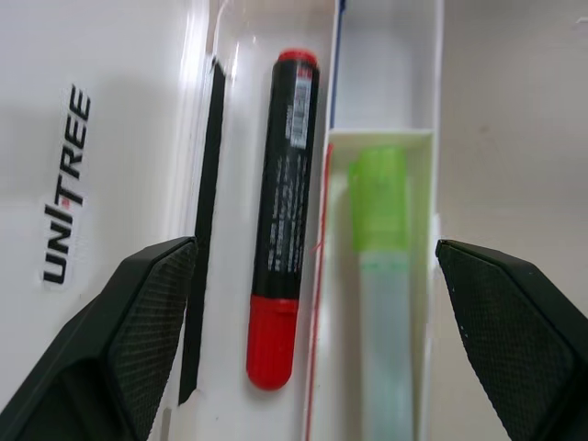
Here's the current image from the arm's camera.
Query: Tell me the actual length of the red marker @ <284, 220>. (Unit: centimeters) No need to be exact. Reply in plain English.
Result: From one end to the other, the red marker @ <284, 220> is roughly 13 centimeters.
